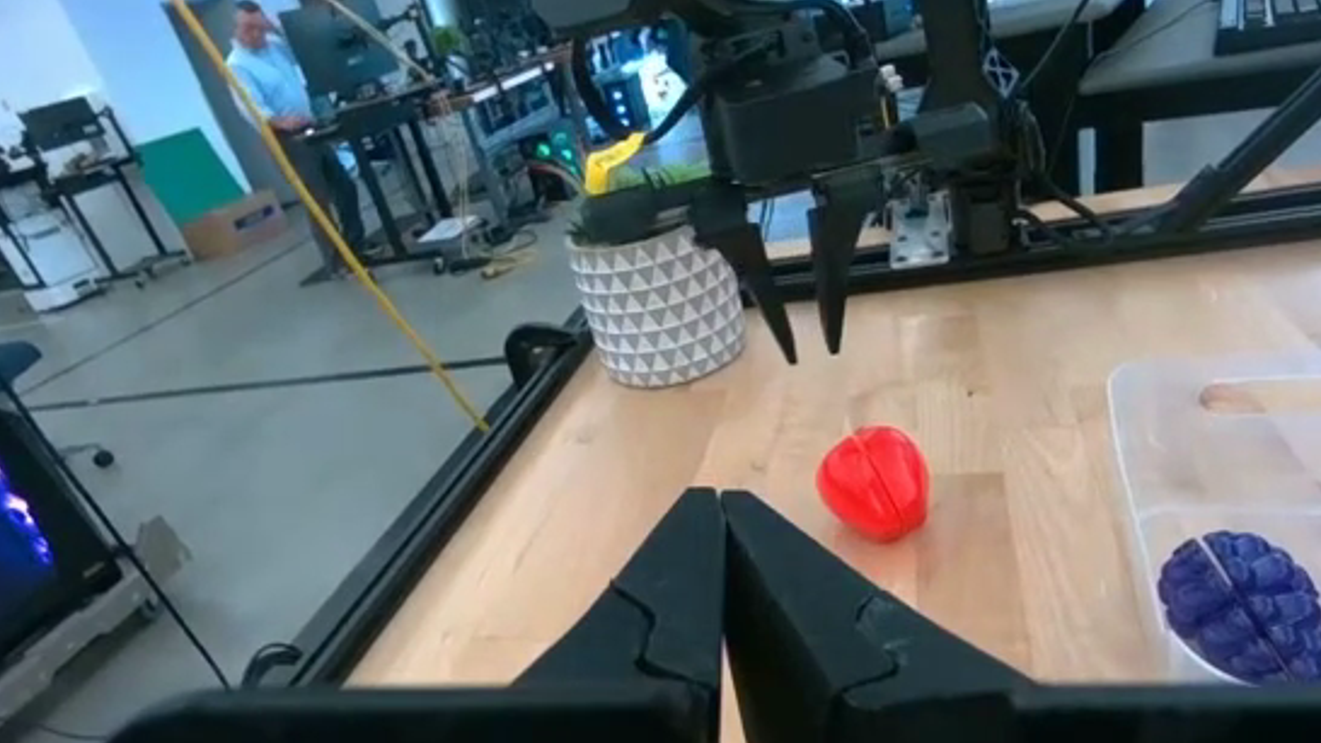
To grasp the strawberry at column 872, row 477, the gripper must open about 5.9 cm.
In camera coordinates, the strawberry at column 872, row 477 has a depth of 40.7 cm.
